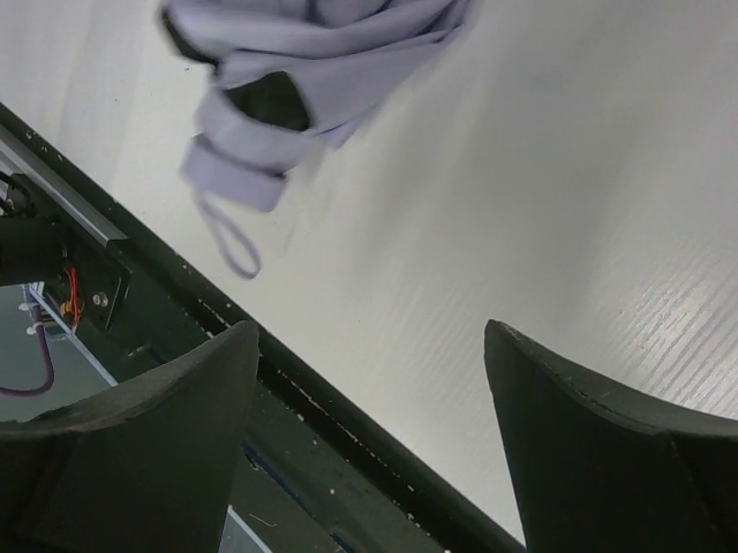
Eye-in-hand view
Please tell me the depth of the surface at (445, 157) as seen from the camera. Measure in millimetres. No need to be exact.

277

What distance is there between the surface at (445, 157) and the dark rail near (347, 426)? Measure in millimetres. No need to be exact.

200

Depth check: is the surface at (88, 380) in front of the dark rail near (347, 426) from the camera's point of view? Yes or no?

no

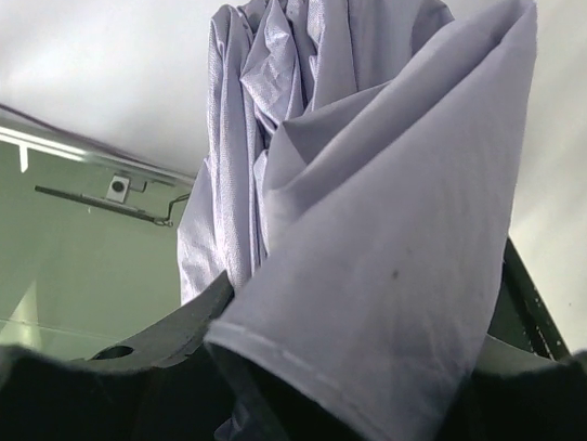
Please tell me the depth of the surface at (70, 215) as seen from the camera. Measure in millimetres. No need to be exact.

1108

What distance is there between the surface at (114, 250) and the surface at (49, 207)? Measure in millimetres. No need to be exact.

235

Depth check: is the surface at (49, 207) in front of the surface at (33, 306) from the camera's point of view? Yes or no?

yes

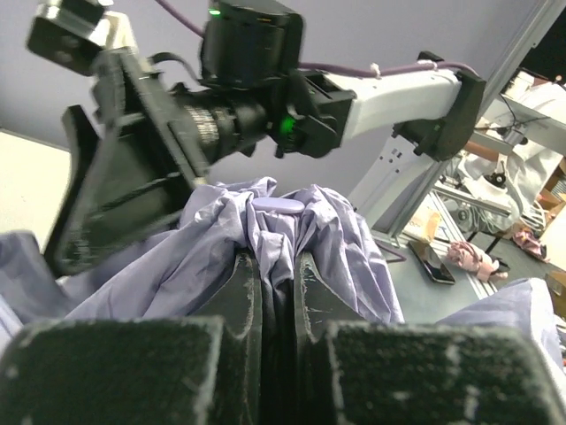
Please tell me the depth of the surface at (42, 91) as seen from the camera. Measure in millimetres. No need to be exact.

771

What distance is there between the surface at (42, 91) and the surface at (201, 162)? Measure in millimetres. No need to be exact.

785

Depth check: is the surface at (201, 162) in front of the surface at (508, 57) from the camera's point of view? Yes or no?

yes

